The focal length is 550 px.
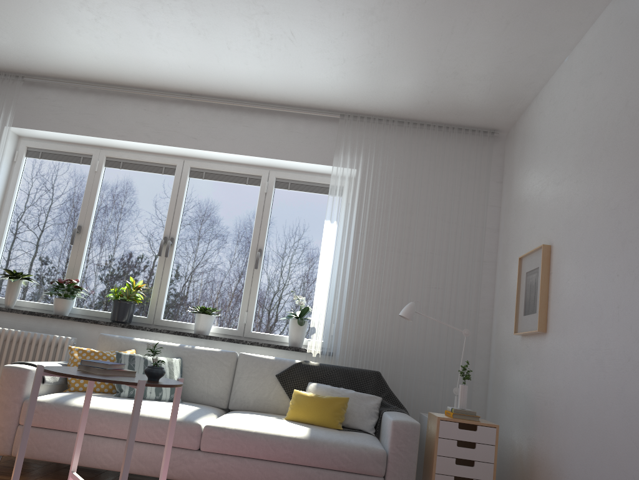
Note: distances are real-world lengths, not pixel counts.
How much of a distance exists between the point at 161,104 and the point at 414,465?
3.50 metres

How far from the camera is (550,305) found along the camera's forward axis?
3.21m

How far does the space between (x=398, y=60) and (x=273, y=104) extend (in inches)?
51.3

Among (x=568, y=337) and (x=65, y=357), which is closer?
(x=568, y=337)

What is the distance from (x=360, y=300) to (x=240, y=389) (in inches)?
44.7

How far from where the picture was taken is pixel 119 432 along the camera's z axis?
3.12 meters

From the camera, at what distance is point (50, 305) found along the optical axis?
463cm

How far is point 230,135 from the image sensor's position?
4.67 metres

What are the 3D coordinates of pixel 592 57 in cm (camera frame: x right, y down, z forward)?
(151, -107, 307)

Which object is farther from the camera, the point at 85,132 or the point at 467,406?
the point at 85,132

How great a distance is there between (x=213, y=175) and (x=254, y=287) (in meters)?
1.07

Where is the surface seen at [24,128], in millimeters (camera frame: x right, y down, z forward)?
(-2514, -1032, 4718)

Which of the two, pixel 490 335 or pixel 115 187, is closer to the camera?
pixel 490 335

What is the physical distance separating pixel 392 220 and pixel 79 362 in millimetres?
2503

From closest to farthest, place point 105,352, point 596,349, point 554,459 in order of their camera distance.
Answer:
point 596,349
point 554,459
point 105,352

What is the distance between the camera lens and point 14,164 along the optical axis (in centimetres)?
490

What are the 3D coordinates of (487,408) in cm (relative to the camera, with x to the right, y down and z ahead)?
(127, 120, 418)

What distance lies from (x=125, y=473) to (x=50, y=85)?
379 centimetres

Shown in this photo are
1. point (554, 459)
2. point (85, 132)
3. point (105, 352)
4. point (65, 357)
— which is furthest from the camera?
point (85, 132)

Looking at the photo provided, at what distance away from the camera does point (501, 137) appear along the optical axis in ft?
15.2

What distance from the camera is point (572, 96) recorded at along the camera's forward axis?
329 centimetres

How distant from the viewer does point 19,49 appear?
170 inches

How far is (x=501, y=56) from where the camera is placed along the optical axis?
3.54 meters
